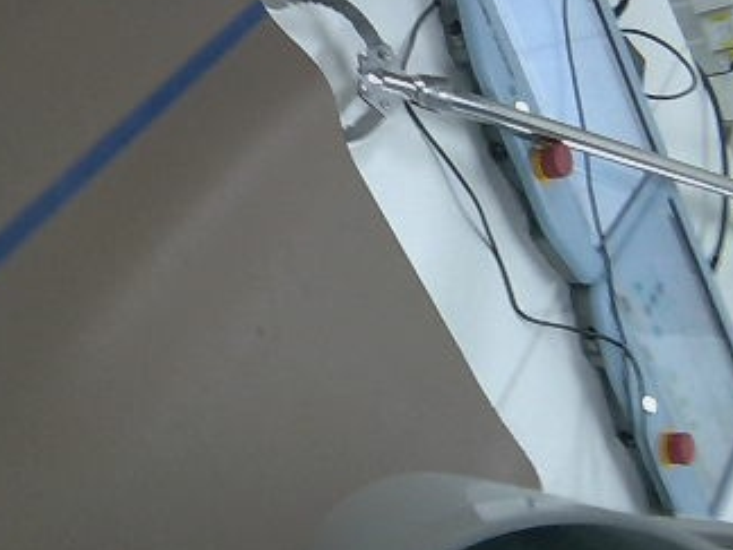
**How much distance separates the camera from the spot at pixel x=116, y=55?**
44.3 centimeters

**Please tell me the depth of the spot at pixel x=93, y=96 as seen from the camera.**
43.1 centimeters

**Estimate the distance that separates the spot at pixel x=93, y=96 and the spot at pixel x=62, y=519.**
17.2 centimeters

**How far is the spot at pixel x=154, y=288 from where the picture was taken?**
44.8 centimeters

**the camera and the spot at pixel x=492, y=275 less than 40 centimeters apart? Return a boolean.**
false

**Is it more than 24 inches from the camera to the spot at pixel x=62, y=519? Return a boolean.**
false

